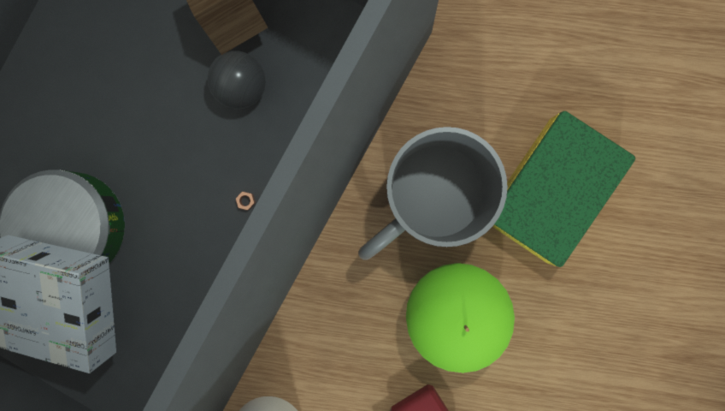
Question: What is the distance between the camera and the can @ (65, 212)?
Answer: 42.5 centimeters.

Question: Tell me how far into the scene point (108, 89) sits, measured from the camera.
Answer: 46.0 centimeters.

Question: Straight-line distance, point (551, 214) to the box @ (55, 304)?
Answer: 34.7 centimeters.

Question: How far off is the sponge @ (561, 187) from the can @ (65, 212)?
Answer: 36.3 centimeters.

Question: Which object has the greater depth, the box @ (55, 304) or the nut @ (240, 198)?
Answer: The nut.

Question: Quick one: depth of the sponge @ (561, 187)?
Answer: 41.1 centimeters.

